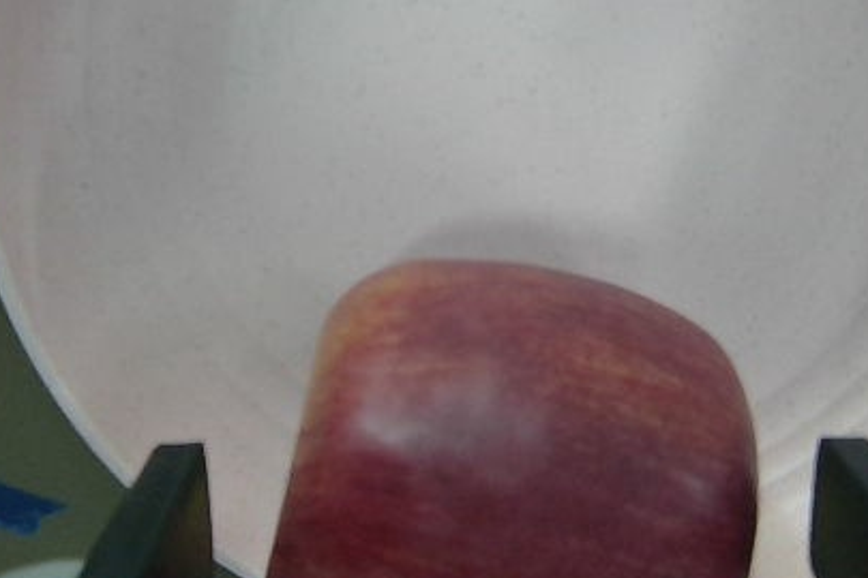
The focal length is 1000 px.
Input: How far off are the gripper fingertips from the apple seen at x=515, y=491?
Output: 1.2 in
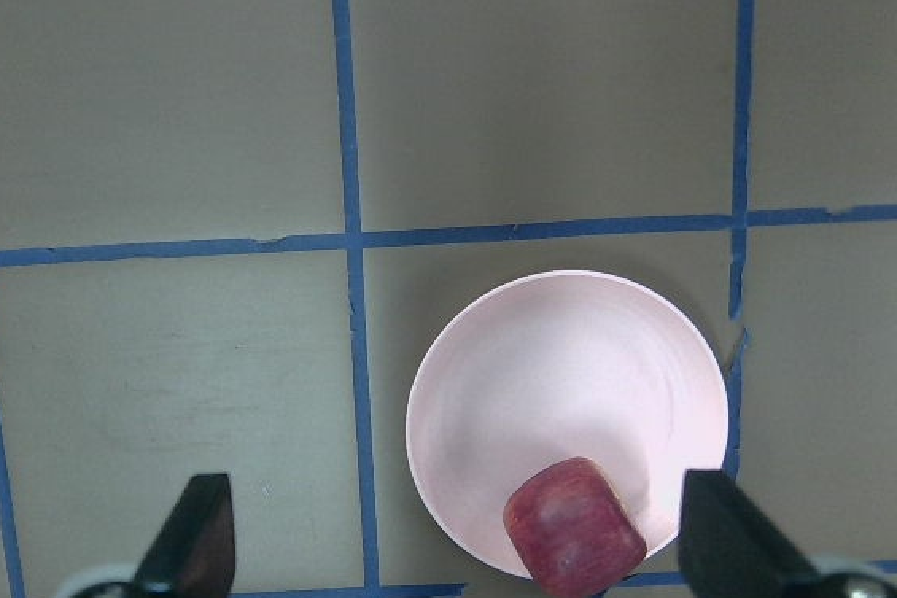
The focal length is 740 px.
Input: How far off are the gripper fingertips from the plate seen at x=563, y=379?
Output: 12.9 in
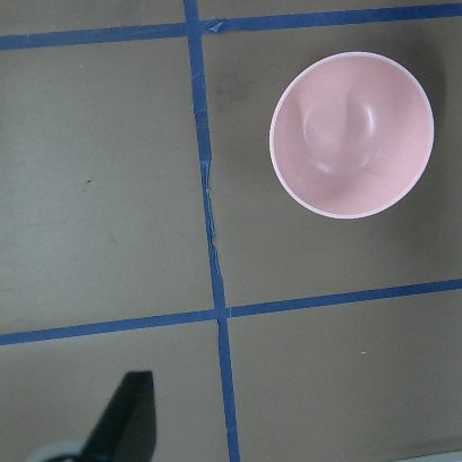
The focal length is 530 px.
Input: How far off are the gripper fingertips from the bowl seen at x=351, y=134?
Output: 11.3 in
